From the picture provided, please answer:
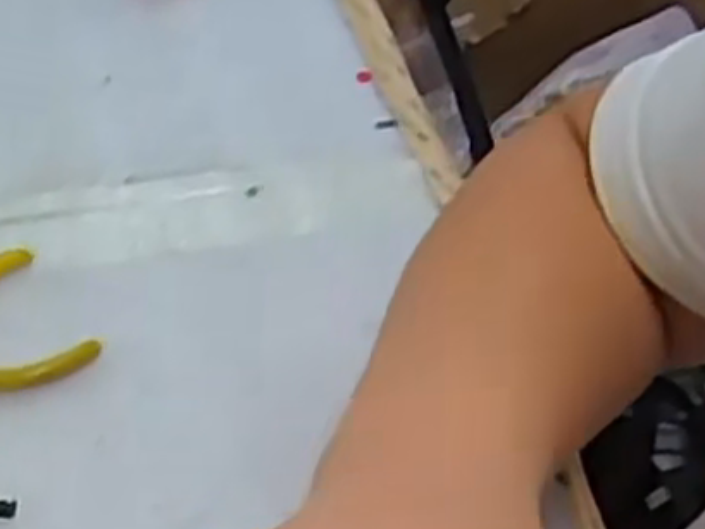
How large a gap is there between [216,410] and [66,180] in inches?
5.17

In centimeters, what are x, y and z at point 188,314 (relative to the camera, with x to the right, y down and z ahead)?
(-6.4, 1.9, 47.6)

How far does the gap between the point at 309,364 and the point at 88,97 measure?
176 mm

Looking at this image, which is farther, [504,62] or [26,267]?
[504,62]

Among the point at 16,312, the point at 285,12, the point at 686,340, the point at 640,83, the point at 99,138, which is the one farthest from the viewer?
the point at 285,12

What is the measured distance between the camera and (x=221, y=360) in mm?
466

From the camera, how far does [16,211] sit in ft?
1.663

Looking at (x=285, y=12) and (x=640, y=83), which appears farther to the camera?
(x=285, y=12)

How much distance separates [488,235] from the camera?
0.371 m

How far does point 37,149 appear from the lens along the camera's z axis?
526mm

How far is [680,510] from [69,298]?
1.767ft

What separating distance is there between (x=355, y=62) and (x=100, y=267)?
166 mm

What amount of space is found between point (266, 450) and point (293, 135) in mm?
160

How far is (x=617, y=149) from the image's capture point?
36.7 cm

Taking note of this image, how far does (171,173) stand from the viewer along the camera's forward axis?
0.523 m

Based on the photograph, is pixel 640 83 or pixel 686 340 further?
pixel 686 340

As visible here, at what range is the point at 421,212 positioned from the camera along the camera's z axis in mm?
522

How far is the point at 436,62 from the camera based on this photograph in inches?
44.50

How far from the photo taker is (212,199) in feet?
1.692

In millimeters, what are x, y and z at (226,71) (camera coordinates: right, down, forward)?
(-57, -87, 562)

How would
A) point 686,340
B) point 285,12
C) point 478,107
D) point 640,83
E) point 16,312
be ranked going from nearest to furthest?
point 640,83 → point 686,340 → point 16,312 → point 285,12 → point 478,107

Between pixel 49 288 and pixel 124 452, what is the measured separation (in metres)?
0.079

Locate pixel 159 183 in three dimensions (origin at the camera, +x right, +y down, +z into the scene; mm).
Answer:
(-81, -34, 519)
